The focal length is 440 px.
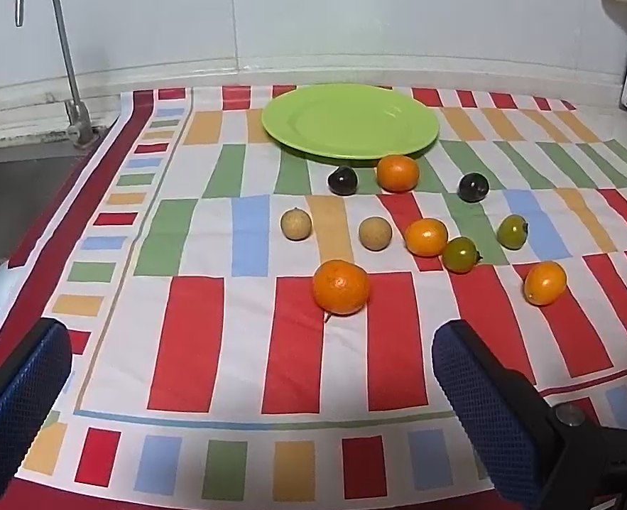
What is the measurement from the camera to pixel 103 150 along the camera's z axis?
488 mm

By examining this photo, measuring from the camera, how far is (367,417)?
0.802 ft

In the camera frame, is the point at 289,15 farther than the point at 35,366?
Yes

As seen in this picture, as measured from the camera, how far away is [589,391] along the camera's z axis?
247mm

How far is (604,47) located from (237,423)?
820mm

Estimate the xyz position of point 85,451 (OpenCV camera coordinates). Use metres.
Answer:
(-0.127, 0.120, 0.212)

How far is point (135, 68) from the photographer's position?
56.7 centimetres

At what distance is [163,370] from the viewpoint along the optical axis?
26.3 centimetres

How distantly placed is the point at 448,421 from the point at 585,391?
0.106 m

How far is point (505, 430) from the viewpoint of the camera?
7.7 cm

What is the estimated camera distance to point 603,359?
266 mm

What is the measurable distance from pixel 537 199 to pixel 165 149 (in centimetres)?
42.7

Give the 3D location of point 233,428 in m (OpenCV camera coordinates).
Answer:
(-0.043, 0.102, 0.236)

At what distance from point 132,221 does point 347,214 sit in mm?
199

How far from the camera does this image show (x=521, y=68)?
61.6 cm

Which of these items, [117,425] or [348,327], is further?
[348,327]

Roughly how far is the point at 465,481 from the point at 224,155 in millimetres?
405

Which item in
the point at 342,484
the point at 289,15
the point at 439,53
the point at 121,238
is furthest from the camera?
the point at 439,53

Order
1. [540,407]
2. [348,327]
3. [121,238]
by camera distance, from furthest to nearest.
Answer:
[121,238] > [348,327] > [540,407]

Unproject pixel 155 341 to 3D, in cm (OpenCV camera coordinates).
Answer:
(-10.6, 6.1, 28.0)

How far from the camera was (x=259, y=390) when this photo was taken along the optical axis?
25.8 cm

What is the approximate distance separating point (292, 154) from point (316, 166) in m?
0.037

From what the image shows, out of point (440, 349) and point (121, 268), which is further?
point (121, 268)
